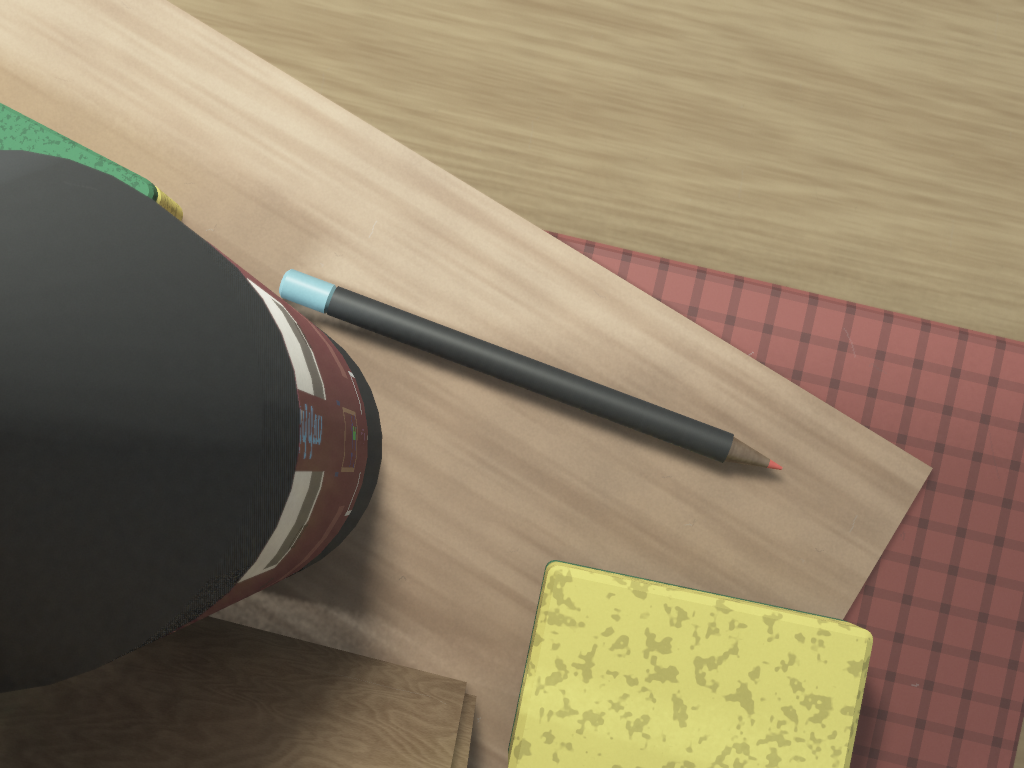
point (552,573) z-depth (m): 0.35
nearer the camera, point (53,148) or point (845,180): point (53,148)
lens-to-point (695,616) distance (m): 0.35
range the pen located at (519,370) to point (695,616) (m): 0.08
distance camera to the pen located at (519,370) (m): 0.37
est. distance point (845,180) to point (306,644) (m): 0.95
